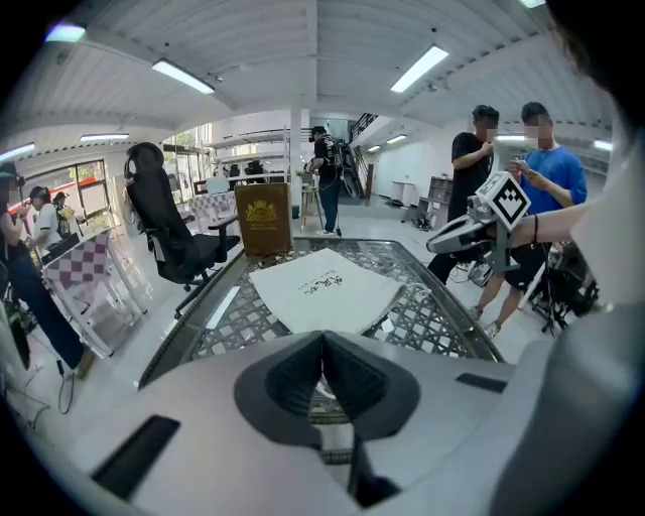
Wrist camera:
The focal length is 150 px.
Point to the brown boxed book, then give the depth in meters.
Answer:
(263, 218), 0.4 metres
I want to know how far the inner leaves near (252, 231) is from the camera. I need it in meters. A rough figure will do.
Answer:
Not in this picture.
